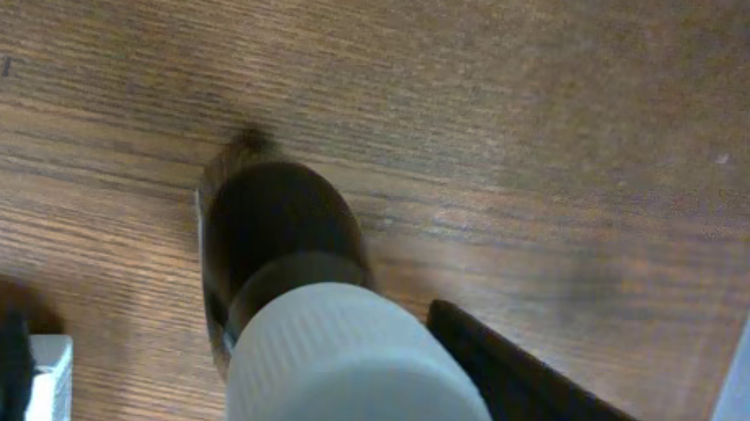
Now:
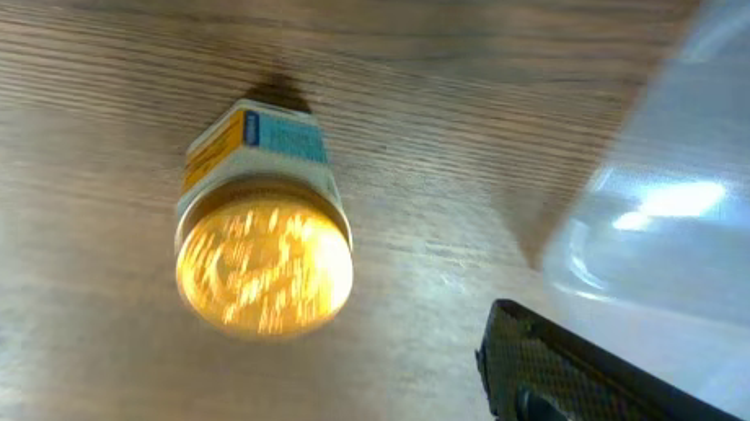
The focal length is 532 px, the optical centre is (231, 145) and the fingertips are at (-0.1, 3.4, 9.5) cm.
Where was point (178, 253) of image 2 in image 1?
out of view
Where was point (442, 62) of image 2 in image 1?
[582, 302]
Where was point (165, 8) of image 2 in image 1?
[375, 255]
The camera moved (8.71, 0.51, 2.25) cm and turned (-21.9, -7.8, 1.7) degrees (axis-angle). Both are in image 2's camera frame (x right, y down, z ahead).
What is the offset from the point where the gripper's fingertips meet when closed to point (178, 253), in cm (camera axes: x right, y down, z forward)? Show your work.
In image 1: out of view, so can't triangulate
Depth by eye ≈ 11.8 cm
Right of the camera = (x - centre x) × depth / focal length = (178 - 231) × 11.8 / 532 = -1.2 cm
Down from the camera = (y - centre y) × depth / focal length = (253 - 145) × 11.8 / 532 = 2.4 cm
Offset = (right, down, depth) - fingertips = (-1.2, 2.4, 11.8) - (-0.1, 3.4, 9.5) = (-1.1, -1.0, 2.3) cm
Is that point where the fingertips would close? no
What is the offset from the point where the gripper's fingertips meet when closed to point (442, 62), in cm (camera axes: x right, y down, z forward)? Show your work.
In image 1: (582, 302)
Lens distortion: small
Without the rotation = (582, 302) rotated by (21.9, 7.8, -1.7) degrees = (683, 87)
Shift in x = 683 - 442 = 241 px
Pixels from centre = 683 - 231 = 452 px
Depth = (focal length × move right - pixels from centre × move ahead) / shift = (532 × 8.71 - 452 × 2.25) / 241 = (4633.72 - 1017) / 241 = 3616.72 / 241 = 15.0 cm
Right of the camera = (x - centre x) × depth / focal length = (442 - 231) × 15.0 / 532 = 5.9 cm
Down from the camera = (y - centre y) × depth / focal length = (62 - 145) × 15.0 / 532 = -2.3 cm
Offset = (right, down, depth) - fingertips = (5.9, -2.3, 15.0) - (-0.1, 3.4, 9.5) = (6.0, -5.7, 5.5) cm
Is that point where the fingertips would close? no
